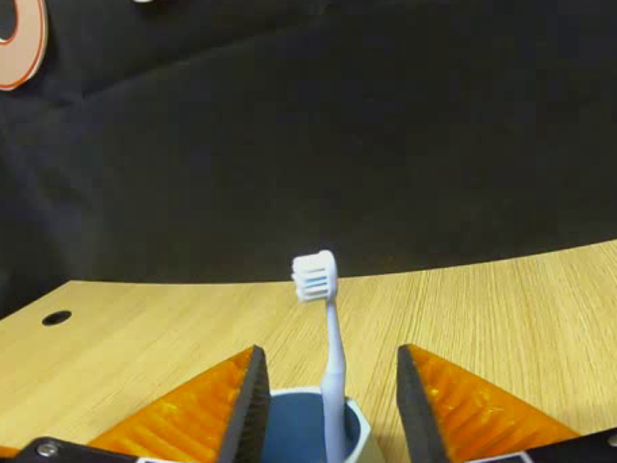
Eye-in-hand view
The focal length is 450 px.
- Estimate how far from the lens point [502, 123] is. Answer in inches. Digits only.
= 13.9
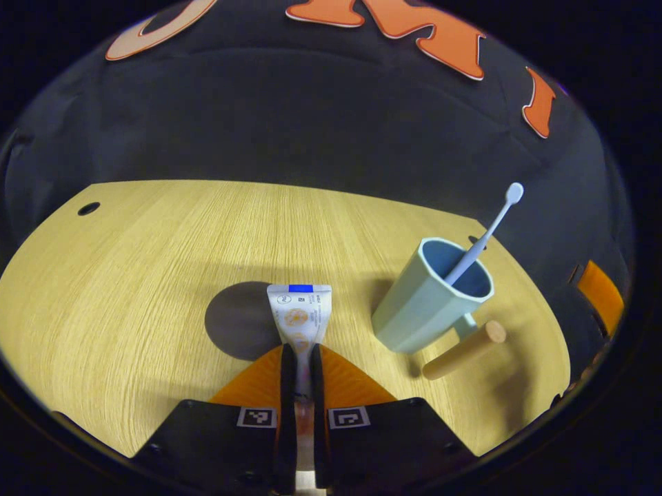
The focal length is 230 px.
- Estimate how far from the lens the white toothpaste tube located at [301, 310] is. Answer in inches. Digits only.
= 5.6
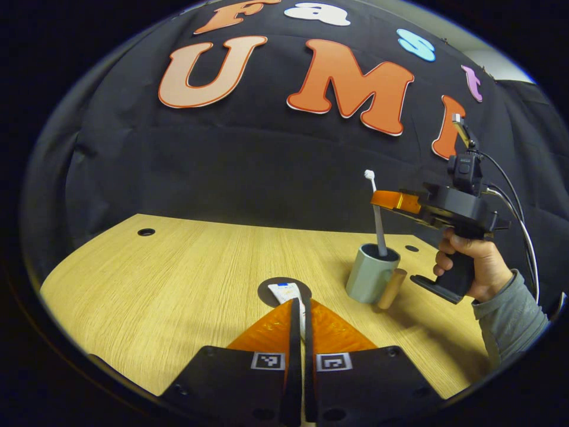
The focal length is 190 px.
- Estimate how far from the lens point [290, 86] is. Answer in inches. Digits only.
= 19.5
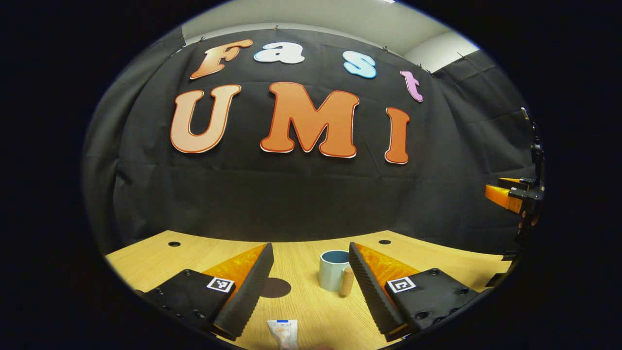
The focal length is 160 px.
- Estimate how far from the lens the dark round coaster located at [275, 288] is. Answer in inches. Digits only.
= 10.9
